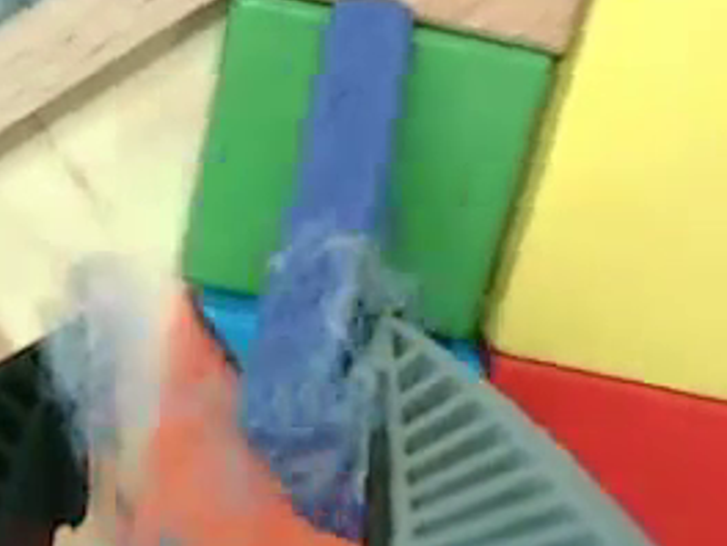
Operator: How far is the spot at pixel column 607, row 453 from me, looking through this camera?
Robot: I'd estimate 16.1 cm.
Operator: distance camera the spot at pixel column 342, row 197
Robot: I'd estimate 13.2 cm.
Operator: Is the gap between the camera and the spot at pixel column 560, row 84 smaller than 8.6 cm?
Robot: No.
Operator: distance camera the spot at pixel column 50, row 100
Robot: The depth is 13.9 cm.
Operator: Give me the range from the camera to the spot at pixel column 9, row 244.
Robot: Its depth is about 15.1 cm.
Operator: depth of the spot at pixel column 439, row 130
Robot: Roughly 14.1 cm from the viewpoint.
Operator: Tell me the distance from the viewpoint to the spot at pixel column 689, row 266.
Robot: About 15.1 cm.
